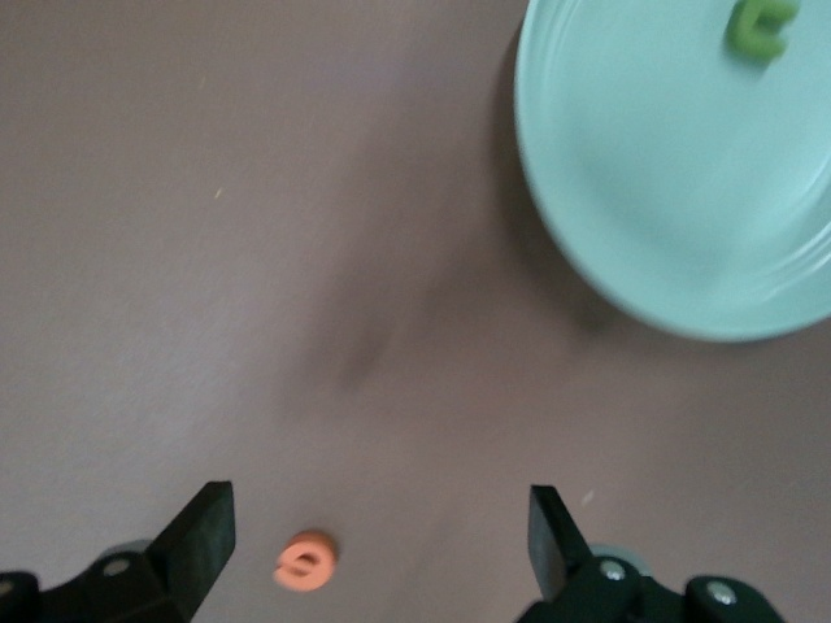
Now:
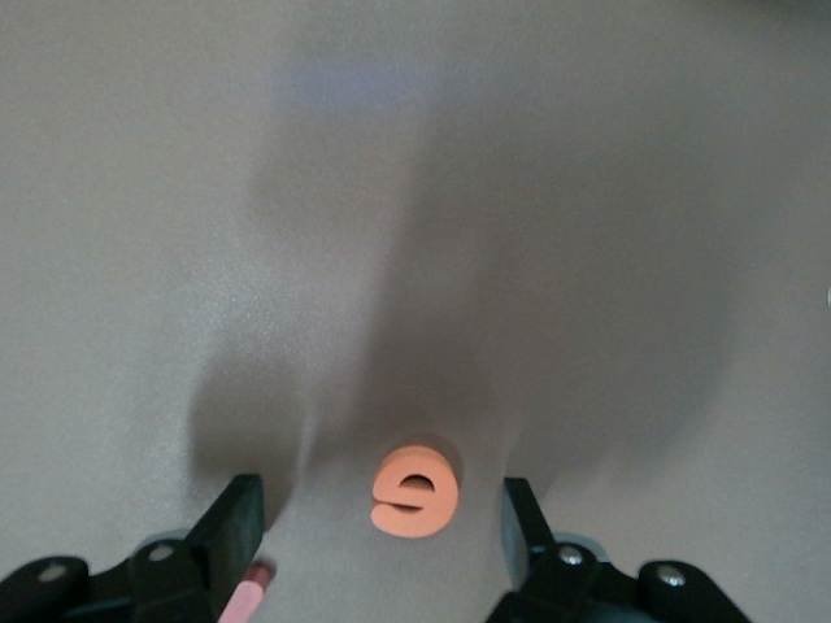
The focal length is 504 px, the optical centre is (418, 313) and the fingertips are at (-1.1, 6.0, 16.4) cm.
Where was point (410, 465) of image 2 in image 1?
[305, 548]
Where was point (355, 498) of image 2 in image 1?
[264, 562]
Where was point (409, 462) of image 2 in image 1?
[305, 547]
